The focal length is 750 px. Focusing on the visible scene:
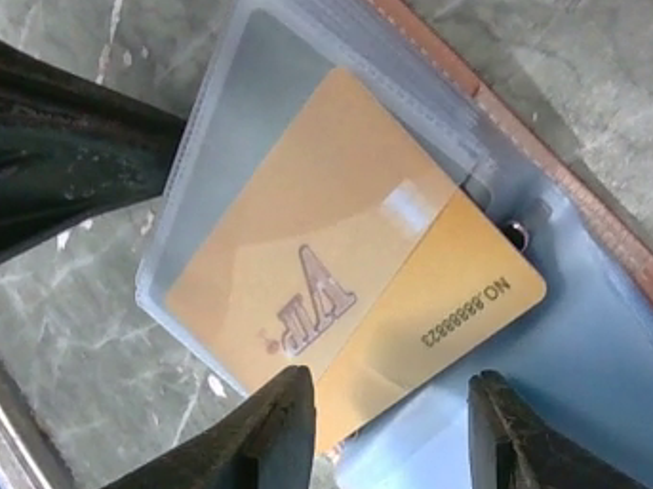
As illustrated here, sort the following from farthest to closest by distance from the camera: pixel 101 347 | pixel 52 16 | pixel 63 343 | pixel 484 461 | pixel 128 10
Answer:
pixel 63 343 → pixel 101 347 → pixel 52 16 → pixel 128 10 → pixel 484 461

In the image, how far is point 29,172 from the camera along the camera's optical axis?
0.566ft

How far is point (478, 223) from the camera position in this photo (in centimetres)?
12.8

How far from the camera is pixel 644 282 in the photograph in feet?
0.399

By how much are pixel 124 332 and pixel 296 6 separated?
15.9 centimetres

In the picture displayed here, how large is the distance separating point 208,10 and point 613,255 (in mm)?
114

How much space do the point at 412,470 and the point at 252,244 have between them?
63mm

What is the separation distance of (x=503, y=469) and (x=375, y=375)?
68 mm

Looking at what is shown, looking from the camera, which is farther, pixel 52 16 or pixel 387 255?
pixel 52 16

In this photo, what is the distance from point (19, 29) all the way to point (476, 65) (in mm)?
175

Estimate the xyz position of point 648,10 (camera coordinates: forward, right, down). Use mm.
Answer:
(111, 49, -36)

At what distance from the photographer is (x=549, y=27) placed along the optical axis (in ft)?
0.406

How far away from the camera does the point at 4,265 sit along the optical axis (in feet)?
1.050

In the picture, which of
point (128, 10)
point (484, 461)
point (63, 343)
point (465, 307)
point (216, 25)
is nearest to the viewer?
point (484, 461)

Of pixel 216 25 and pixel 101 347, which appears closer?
pixel 216 25

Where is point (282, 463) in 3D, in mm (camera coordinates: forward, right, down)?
(119, -7, 35)

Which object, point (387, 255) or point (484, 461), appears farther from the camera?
point (387, 255)

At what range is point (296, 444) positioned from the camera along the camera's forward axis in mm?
130

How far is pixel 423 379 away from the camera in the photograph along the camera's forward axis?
0.152 m

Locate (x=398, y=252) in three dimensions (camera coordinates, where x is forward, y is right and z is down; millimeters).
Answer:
(140, 14, 2)

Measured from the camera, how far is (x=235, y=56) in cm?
14.5

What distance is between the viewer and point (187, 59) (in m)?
0.196

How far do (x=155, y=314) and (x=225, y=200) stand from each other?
0.047 m
